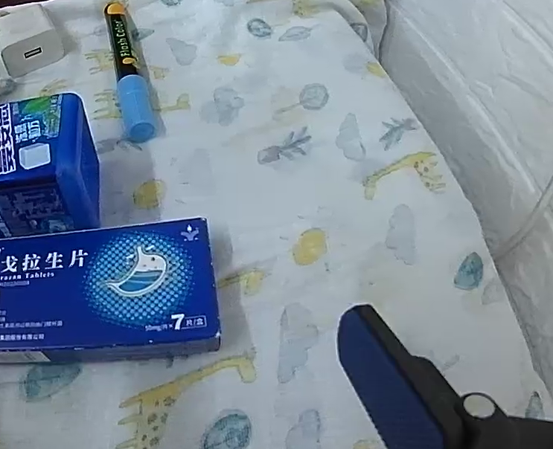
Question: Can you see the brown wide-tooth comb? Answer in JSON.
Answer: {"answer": false}

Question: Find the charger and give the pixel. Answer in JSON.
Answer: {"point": [29, 42]}

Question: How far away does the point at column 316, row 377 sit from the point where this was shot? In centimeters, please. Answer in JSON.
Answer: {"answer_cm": 16}

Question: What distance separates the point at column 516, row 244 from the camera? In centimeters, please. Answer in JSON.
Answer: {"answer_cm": 26}

